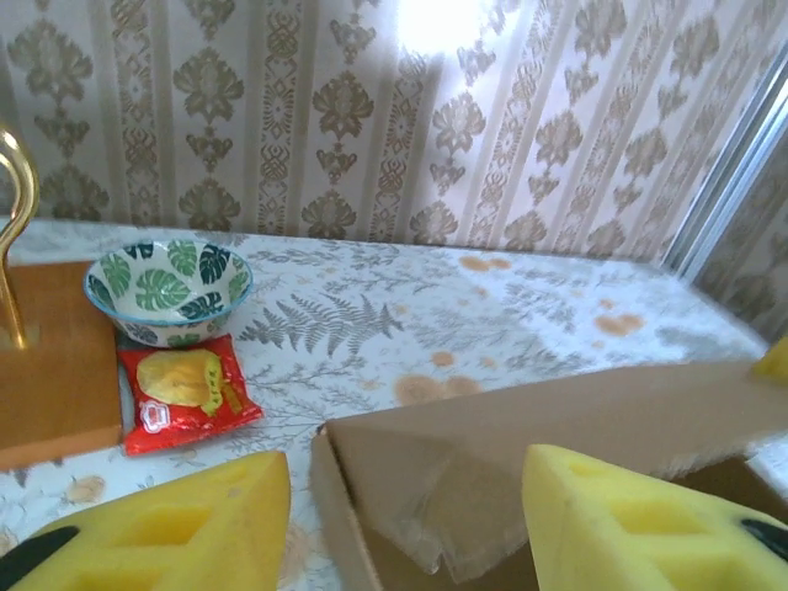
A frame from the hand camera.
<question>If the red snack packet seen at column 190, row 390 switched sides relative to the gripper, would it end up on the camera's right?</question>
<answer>Yes</answer>
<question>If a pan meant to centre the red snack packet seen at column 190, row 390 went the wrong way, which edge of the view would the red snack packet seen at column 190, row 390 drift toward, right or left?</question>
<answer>Left</answer>
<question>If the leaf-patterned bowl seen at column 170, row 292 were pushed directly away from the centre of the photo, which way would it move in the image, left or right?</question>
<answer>Left</answer>
